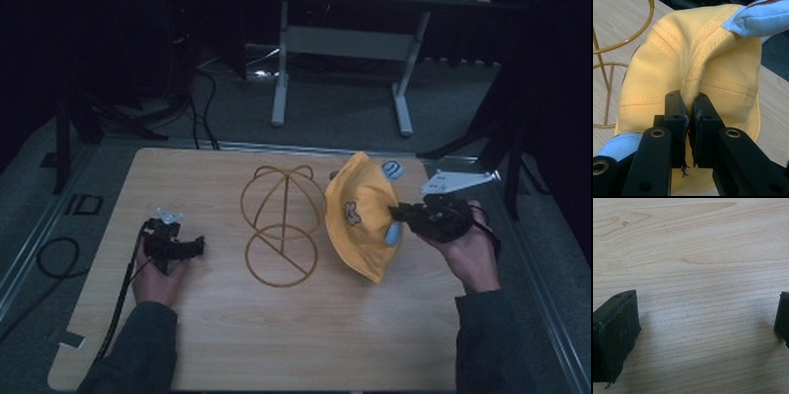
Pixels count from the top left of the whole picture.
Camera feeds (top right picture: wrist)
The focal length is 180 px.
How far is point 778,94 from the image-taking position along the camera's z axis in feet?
1.409

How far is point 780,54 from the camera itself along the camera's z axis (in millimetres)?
1537

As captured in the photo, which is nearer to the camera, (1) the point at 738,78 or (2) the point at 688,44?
(2) the point at 688,44

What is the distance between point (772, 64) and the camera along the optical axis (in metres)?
1.449

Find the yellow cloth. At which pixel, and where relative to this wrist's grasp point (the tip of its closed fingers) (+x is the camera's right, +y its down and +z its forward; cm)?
[698,61], offset (1.1, -2.7, -1.2)

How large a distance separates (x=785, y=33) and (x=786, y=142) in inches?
64.49

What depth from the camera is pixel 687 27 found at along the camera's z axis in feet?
0.394

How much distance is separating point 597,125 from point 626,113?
21.4 cm

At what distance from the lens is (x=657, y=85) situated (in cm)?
12.8

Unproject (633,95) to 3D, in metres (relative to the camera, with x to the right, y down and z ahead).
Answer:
(-0.043, -0.002, 0.127)

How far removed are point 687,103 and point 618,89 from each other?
0.288 m

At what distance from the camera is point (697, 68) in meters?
0.101

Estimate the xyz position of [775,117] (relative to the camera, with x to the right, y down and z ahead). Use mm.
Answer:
(172, 40, 393)

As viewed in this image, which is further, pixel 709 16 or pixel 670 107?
pixel 709 16

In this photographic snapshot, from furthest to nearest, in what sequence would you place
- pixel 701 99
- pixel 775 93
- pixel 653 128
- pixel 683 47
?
pixel 775 93 > pixel 683 47 > pixel 701 99 > pixel 653 128

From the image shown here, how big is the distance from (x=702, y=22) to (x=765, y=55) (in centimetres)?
152.9

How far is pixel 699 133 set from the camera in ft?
0.265

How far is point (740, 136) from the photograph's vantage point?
0.074 meters
